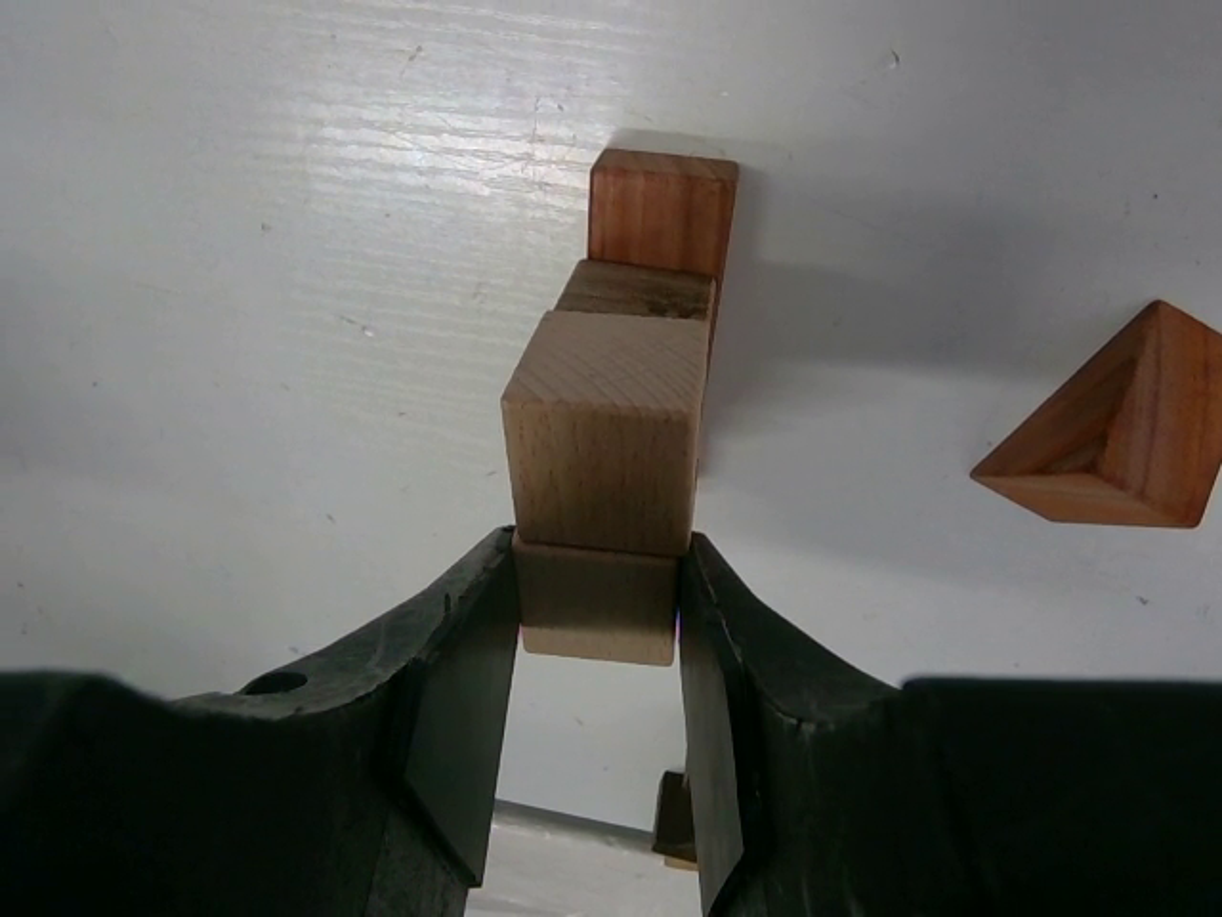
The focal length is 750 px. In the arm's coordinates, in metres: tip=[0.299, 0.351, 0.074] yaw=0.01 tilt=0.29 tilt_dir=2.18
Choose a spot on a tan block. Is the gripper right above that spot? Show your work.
Tan block: pixel (604, 392)
Going straight down, the gripper lands at: (599, 547)
Offset right in the picture ≈ 0.004 m
Offset up in the picture ≈ 0.043 m
Picture right, in the arm's axes = (cos(yaw), sin(yaw)) = (cos(0.01), sin(0.01)) = (1.000, 0.010)
Picture up, in the arm's axes = (-sin(yaw), cos(yaw)) = (-0.010, 1.000)
Move = offset right × picture right + offset up × picture up = 0.004 × (1.000, 0.010) + 0.043 × (-0.010, 1.000) = (0.004, 0.043) m
New position = tip + move = (0.299, 0.351) + (0.004, 0.043) = (0.303, 0.394) m
Distance to move = √(0.004² + 0.043²) = 0.043 m
Lined up (within 0.02 m)? 0.043 ≥ 0.02, so no
